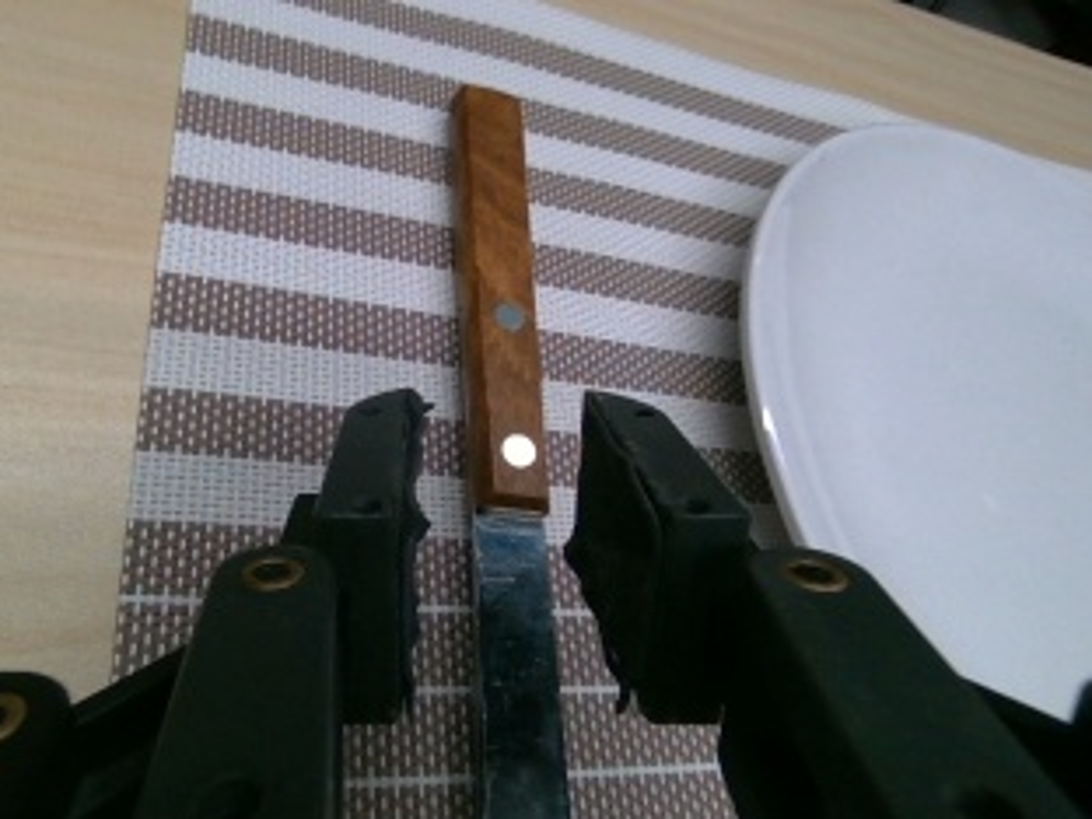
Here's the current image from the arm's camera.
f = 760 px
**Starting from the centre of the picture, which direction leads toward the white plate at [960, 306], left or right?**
right

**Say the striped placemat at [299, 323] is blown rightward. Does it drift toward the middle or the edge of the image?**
the middle

